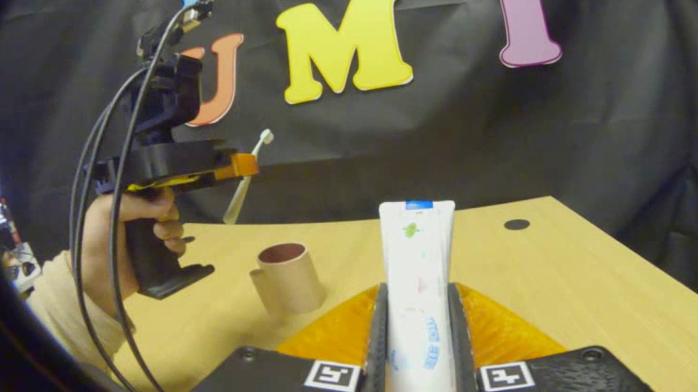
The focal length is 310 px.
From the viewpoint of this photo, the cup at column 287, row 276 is 38.3 cm away.
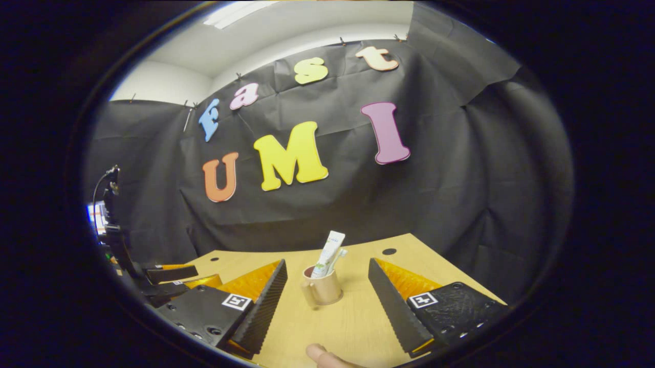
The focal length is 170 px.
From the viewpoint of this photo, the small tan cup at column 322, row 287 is 30.0 cm away.
